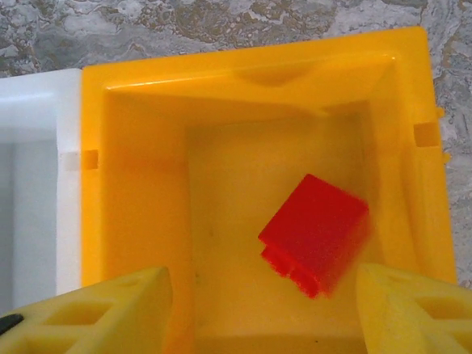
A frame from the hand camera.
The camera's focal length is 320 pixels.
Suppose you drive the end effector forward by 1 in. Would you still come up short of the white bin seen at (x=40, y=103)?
Yes.
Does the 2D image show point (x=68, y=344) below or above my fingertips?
Below.
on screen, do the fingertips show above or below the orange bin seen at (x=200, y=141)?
Below.
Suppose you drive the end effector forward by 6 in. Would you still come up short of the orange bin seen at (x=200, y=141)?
No.
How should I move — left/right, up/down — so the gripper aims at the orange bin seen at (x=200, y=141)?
Left 1.4 in, up 0.2 in.
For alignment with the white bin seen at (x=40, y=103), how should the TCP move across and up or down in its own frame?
Left 3.4 in, up 1.6 in.
